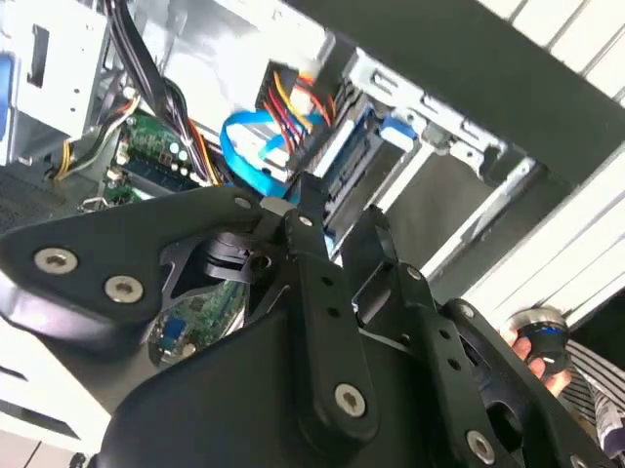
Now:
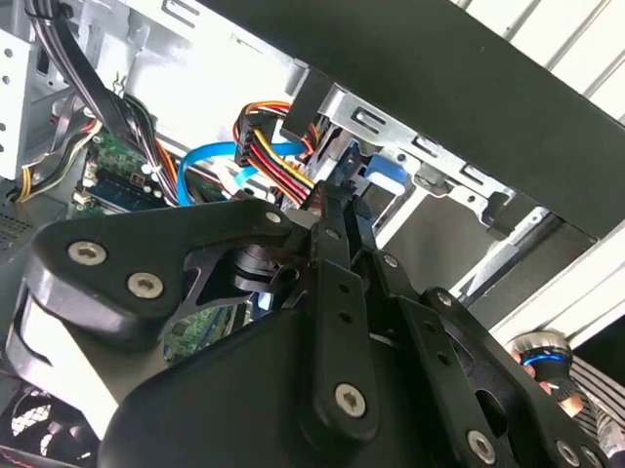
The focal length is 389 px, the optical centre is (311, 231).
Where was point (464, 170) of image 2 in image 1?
[463, 126]
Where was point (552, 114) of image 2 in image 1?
[534, 75]
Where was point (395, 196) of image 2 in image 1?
[404, 153]
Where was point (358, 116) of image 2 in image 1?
[375, 79]
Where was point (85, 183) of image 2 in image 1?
[119, 161]
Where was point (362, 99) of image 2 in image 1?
[379, 63]
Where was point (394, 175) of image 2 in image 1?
[403, 133]
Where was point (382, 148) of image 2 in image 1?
[394, 109]
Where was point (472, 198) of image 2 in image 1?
[470, 154]
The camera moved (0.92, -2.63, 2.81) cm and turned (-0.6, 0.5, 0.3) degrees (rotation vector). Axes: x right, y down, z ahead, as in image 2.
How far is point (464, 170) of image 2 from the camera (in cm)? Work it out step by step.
In image 1: (463, 126)
Lens distortion: small
Corrected for the turn = (463, 126) rotated by (0.6, -0.5, -0.3) degrees = (459, 121)
Parallax in y = 121 − 170 = -49 px
Pixels from centre = 121 − 231 = -110 px
Depth = (focal length × move down − pixels from centre × move ahead) ÷ parallax = (389 × (-2.63) − (-110) × 2.81) ÷ (-49) = (-1023.07 − (-309.1)) ÷ (-49) = -713.97 ÷ (-49) = 14.6 cm
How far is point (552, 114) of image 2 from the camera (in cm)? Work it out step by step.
In image 1: (534, 75)
Lens distortion: small
Corrected for the turn = (534, 75) rotated by (0.6, -0.5, -0.3) degrees = (530, 70)
Parallax in y = 70 − 114 = -44 px
Pixels from centre = 70 − 231 = -161 px
Depth = (focal length × move down − pixels from centre × move ahead) ÷ parallax = (389 × (-2.63) − (-161) × 2.81) ÷ (-44) = (-1023.07 − (-452.41)) ÷ (-44) = -570.66 ÷ (-44) = 13.0 cm
